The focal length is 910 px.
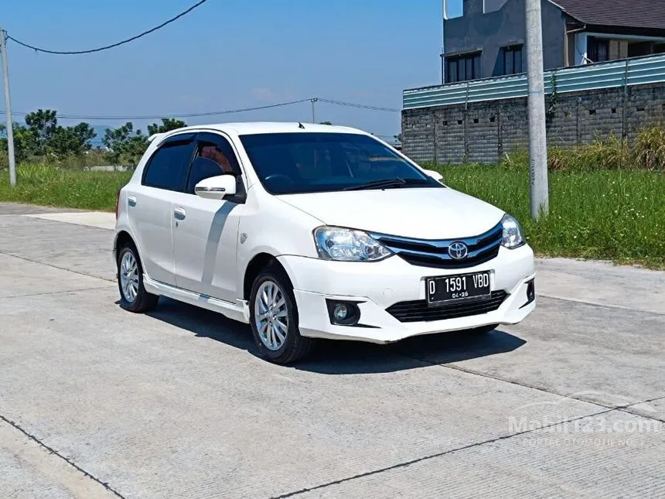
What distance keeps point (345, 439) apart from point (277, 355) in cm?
164

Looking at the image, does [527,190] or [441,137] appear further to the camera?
[441,137]

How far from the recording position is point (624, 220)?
36.9ft

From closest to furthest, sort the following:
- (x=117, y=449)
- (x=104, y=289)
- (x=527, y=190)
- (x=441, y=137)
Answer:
(x=117, y=449)
(x=104, y=289)
(x=527, y=190)
(x=441, y=137)

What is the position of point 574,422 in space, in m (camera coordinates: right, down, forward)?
(1.26, 0.90, 4.73)

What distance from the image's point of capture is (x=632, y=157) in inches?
977

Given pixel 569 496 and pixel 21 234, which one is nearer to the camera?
pixel 569 496

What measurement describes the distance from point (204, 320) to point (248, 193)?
1796 mm

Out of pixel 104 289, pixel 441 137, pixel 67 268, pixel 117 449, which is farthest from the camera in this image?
pixel 441 137

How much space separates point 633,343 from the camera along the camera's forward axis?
258 inches

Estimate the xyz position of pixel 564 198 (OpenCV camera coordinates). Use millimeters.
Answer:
(3478, -766, 13648)

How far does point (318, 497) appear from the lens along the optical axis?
3797mm

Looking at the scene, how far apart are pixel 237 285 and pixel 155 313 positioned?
2.06 m

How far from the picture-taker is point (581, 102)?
3036cm

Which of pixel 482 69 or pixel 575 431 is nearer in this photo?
pixel 575 431

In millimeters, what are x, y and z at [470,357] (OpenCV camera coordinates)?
(954, 743, 6281)

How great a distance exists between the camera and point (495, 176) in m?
21.2

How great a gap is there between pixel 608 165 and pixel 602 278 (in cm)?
1655

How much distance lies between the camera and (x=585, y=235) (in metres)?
11.3

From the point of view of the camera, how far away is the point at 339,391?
5492 mm

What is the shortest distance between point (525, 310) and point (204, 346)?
238cm

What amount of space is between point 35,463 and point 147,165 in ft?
14.0

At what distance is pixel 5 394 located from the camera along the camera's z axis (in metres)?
5.56
